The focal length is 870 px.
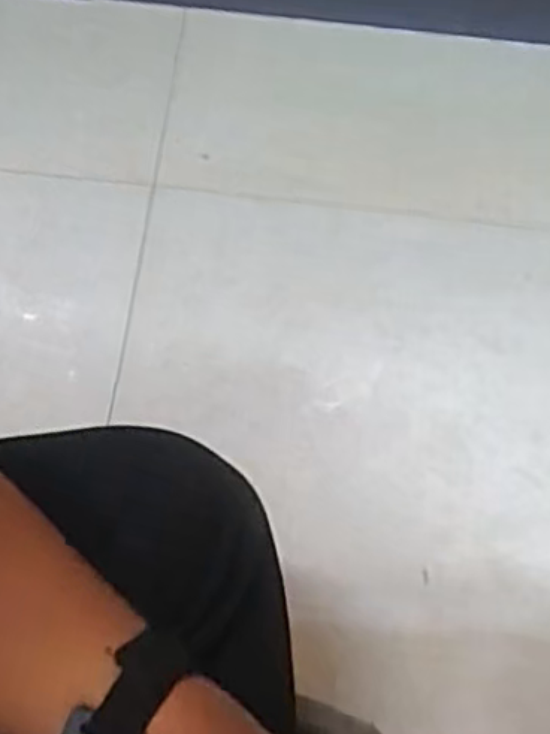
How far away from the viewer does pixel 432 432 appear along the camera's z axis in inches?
31.82

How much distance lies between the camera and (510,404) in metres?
0.835

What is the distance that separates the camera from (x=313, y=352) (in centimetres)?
83.7

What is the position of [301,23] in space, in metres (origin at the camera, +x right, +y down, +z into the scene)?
(0.036, -0.461, 1.127)

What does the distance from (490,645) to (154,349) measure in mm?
374

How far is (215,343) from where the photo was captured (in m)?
0.831

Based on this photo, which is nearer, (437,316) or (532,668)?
(532,668)

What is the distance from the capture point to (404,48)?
3.768 feet

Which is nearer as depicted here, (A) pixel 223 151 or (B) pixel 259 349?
(B) pixel 259 349

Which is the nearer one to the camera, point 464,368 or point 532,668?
point 532,668

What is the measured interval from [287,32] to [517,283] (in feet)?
1.574

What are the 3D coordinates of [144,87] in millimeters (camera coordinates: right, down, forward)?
(-168, -360, 1080)

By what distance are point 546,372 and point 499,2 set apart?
531 mm

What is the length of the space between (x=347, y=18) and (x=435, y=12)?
0.376 ft

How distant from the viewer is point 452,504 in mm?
777

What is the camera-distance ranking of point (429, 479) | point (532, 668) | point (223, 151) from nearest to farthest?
1. point (532, 668)
2. point (429, 479)
3. point (223, 151)

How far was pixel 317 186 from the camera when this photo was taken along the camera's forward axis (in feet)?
3.184

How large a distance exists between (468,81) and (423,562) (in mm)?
664

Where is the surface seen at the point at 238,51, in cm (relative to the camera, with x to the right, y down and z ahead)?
(-4.7, -41.4, 110.2)

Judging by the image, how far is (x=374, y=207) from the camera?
3.151 ft

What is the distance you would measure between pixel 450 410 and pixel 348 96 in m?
0.486

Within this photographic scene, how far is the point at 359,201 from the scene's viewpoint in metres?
0.962

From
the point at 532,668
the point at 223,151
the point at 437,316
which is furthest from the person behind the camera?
the point at 223,151
